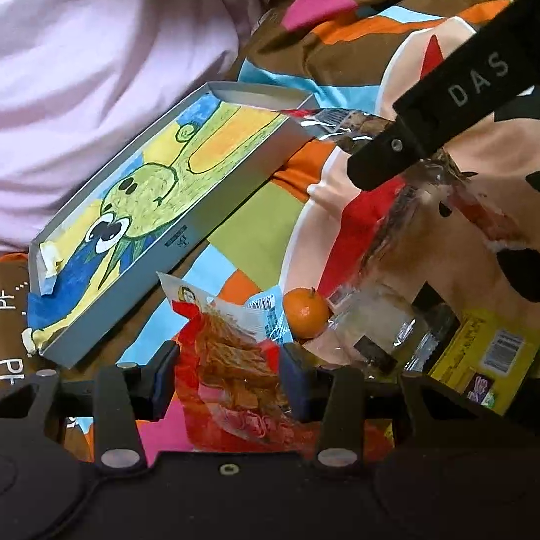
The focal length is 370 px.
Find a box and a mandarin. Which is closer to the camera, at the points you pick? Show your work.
Box: at (146, 198), depth ≈ 43.1 cm
Mandarin: at (305, 312), depth ≈ 23.8 cm
Depths: 23.8 < 43.1
Answer: mandarin
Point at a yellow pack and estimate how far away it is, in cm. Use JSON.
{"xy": [487, 357], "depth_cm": 14.4}
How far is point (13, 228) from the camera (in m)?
0.47
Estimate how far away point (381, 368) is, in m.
0.18
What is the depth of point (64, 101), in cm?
47.1
